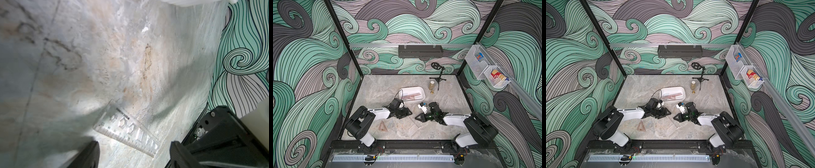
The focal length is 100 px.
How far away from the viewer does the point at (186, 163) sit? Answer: 66 millimetres.
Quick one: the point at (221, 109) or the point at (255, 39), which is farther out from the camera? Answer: The point at (255, 39).
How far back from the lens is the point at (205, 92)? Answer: 466 millimetres.
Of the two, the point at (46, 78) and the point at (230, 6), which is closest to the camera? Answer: The point at (46, 78).
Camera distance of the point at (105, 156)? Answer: 108 millimetres.
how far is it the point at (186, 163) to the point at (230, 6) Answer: 679 millimetres.
